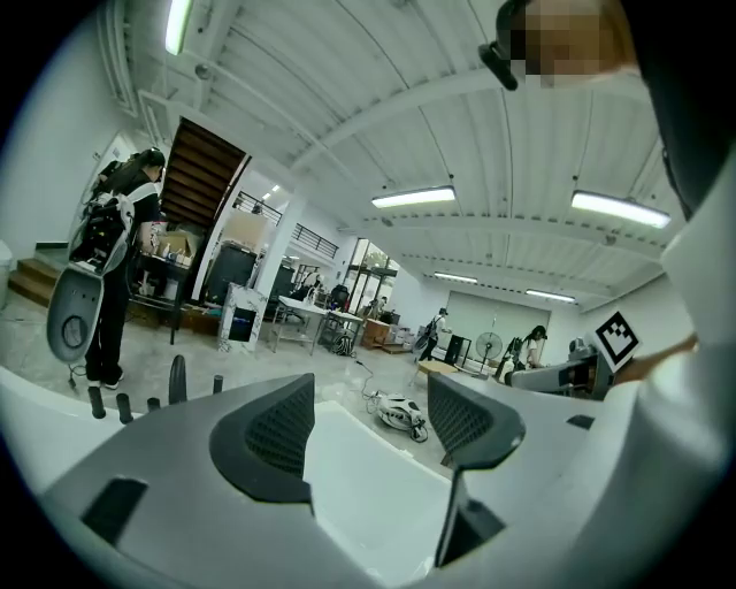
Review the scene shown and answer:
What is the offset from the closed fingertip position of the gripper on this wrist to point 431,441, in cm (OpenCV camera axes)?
(60.0, 144.1, 130.2)

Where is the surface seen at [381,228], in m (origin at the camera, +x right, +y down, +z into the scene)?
(0.200, -1.452, 3.648)

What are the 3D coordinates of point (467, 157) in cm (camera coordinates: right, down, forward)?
(100.5, -145.6, 141.3)

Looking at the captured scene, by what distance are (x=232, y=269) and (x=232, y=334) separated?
3.367 ft

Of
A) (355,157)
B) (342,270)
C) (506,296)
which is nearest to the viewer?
(355,157)

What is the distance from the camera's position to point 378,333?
475.7cm

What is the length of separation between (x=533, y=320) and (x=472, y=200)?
3.42m

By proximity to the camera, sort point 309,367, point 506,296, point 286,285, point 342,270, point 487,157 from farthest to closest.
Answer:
point 342,270
point 506,296
point 286,285
point 309,367
point 487,157

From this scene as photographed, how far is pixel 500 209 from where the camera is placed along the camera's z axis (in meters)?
1.93

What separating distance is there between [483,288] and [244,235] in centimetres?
591.4

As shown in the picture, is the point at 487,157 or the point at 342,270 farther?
the point at 342,270

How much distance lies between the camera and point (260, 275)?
236.9cm

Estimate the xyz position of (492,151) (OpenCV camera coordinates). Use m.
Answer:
(1.186, -1.414, 1.209)

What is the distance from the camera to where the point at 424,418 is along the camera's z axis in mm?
1881

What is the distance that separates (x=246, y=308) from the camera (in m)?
1.89

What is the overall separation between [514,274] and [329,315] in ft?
13.82

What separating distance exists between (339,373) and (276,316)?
1420 mm

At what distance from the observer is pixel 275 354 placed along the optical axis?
2.30 m

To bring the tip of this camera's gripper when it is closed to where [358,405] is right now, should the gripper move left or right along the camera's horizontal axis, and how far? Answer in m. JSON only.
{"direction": "left", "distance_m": 0.169}

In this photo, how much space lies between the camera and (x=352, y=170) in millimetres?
2256

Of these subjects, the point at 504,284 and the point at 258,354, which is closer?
the point at 258,354

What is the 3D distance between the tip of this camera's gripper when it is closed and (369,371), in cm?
321.3

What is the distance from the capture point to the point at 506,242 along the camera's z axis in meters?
2.56

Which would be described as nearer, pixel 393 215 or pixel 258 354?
pixel 258 354

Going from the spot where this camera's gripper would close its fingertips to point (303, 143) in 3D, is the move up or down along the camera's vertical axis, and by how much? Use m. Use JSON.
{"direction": "up", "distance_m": 2.144}

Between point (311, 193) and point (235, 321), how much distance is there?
2.34 meters

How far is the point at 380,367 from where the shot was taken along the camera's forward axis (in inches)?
133.26
